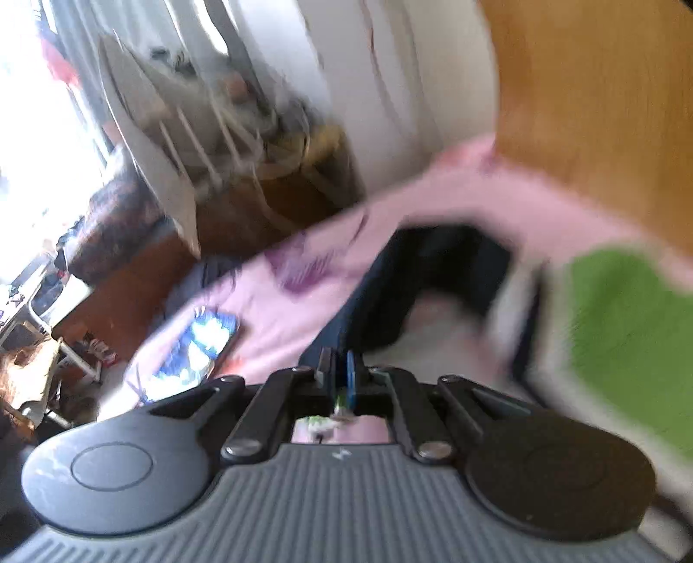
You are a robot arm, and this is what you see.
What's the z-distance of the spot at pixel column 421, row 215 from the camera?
0.34 m from the camera.
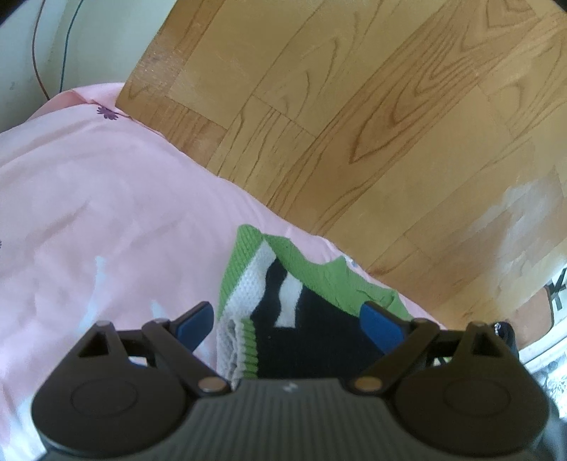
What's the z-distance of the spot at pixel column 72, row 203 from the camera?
0.15 m from the camera.
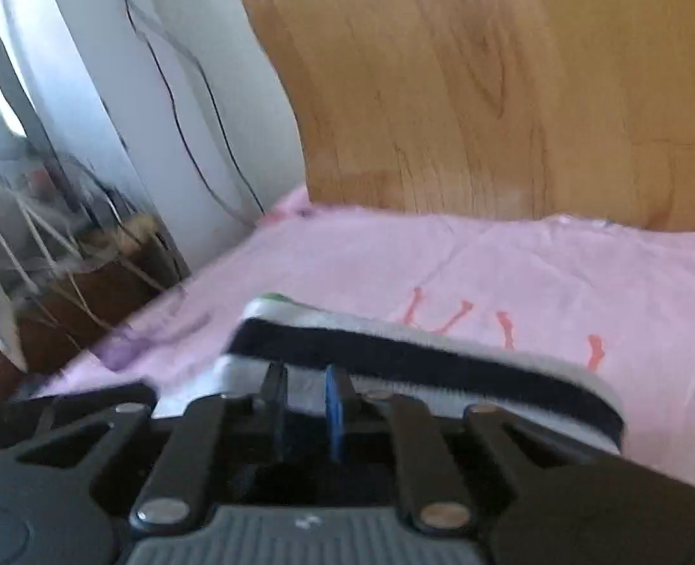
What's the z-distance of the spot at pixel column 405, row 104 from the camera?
0.48 m from the camera.
